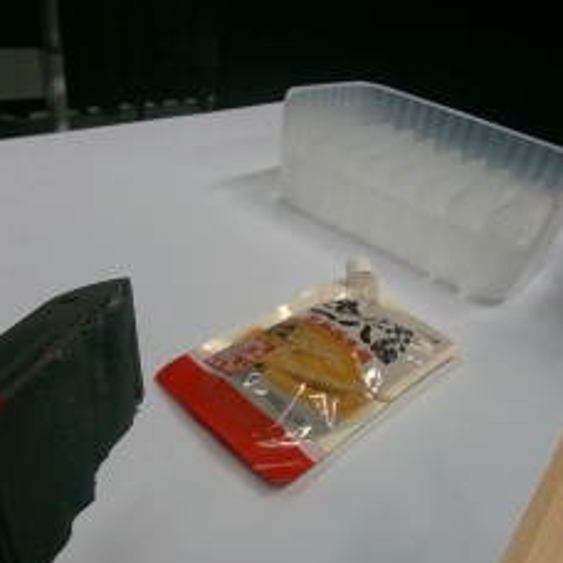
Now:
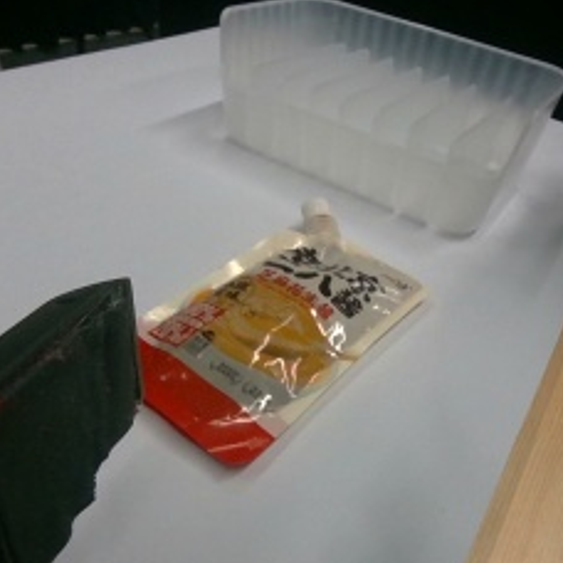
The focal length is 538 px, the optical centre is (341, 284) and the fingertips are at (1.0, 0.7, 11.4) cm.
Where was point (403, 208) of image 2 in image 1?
[438, 273]
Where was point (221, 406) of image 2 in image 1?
[267, 429]
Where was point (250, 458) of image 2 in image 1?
[291, 478]
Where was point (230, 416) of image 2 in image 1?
[276, 439]
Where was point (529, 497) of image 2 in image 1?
[547, 548]
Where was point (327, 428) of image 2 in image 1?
[361, 460]
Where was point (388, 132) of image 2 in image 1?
[428, 204]
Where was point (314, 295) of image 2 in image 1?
[355, 341]
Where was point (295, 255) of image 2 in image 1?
[339, 305]
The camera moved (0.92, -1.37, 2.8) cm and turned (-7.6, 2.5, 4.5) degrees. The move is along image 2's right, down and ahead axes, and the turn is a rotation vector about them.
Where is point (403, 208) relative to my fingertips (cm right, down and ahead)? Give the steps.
In image 1: (438, 273)
Lens distortion: small
Corrected for the turn = (438, 273) rotated by (7.6, -2.5, -4.5) degrees = (411, 195)
Parallax in y = 195 − 208 = -13 px
Pixels from centre = 195 − 284 = -89 px
Depth = (focal length × move down − pixels from centre × move ahead) ÷ parallax = (538 × (-1.37) − (-89) × 2.8) ÷ (-13) = (-737.06 − (-249.2)) ÷ (-13) = -487.86 ÷ (-13) = 37.5 cm
Right of the camera = (x − centre x) × depth ÷ focal length = (403 − 341) × 37.5 ÷ 538 = 4.3 cm
Down from the camera = (y − centre y) × depth ÷ focal length = (208 − 284) × 37.5 ÷ 538 = -5.3 cm
From the fingertips = (right, down, depth) − fingertips = (4.3, -5.3, 37.5) − (1.0, 0.7, 11.4) = (3.3, -6.0, 26.1) cm
Would the fingertips close on that exact spot? no
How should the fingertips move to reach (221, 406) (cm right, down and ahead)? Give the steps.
In image 1: (267, 429)
Lens distortion: small
Corrected for the turn = (267, 429) rotated by (7.6, -2.5, -4.5) degrees = (254, 362)
Parallax in y = 362 − 406 = -44 px
Pixels from centre = 362 − 284 = 78 px
Depth = (focal length × move down − pixels from centre × move ahead) ÷ parallax = (538 × (-1.37) − 78 × 2.8) ÷ (-44) = (-737.06 − 218.4) ÷ (-44) = -955.46 ÷ (-44) = 21.7 cm
Right of the camera = (x − centre x) × depth ÷ focal length = (221 − 341) × 21.7 ÷ 538 = -4.8 cm
Down from the camera = (y − centre y) × depth ÷ focal length = (406 − 284) × 21.7 ÷ 538 = 4.9 cm
From the fingertips = (right, down, depth) − fingertips = (-4.8, 4.9, 21.7) − (1.0, 0.7, 11.4) = (-5.8, 4.2, 10.3) cm
Would the fingertips close on that exact spot? no
